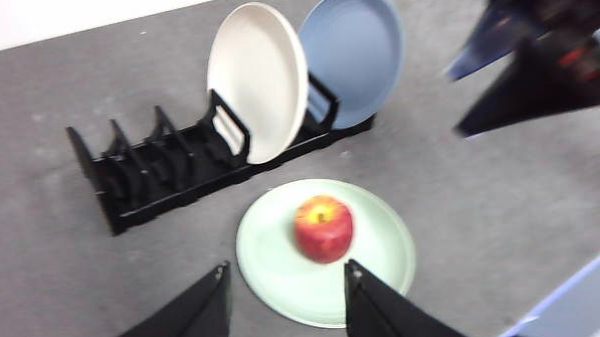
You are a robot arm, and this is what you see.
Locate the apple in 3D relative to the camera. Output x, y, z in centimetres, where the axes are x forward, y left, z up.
(49.4, -3.7, -3.8)
